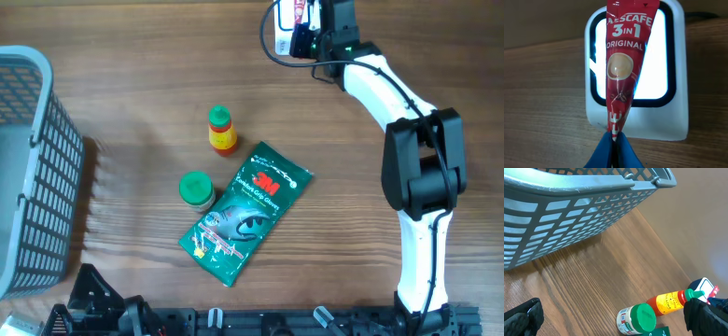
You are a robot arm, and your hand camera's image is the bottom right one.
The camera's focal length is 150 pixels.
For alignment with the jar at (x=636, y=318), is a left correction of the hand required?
No.
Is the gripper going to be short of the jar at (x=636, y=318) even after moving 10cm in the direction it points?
Yes.
